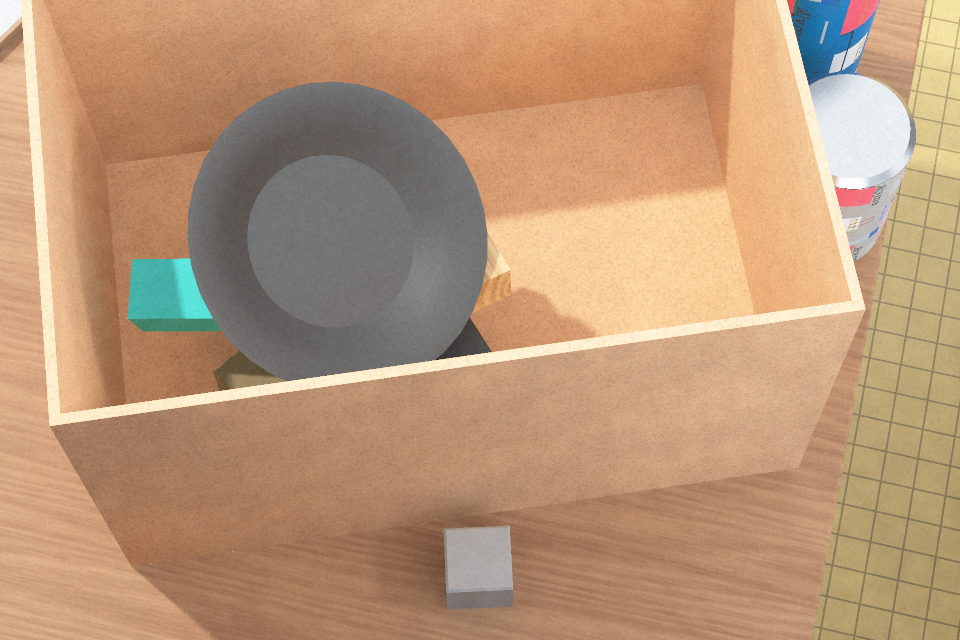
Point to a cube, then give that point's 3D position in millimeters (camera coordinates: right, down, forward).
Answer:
[478,567], at (-1, 133, 1051)

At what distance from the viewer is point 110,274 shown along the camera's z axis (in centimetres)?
113.8

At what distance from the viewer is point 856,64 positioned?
45.45 inches

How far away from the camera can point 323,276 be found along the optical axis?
1.010m

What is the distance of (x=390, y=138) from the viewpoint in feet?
3.350

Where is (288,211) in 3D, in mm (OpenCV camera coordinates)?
(-99, -56, 1006)

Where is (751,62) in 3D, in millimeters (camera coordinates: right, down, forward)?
(147, -139, 1058)

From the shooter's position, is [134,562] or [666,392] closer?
[666,392]

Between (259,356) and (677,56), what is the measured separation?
13.85 inches

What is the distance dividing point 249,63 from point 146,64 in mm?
58

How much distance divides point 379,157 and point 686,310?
228 millimetres

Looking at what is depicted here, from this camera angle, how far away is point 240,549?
3.585ft

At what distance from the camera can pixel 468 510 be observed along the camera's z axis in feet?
3.579

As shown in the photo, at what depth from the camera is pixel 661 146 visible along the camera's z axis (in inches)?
46.96

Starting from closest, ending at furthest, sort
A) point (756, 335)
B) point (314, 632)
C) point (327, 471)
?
1. point (756, 335)
2. point (327, 471)
3. point (314, 632)

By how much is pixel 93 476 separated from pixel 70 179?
0.559 ft

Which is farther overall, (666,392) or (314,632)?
(314,632)

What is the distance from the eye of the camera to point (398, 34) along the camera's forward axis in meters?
1.107
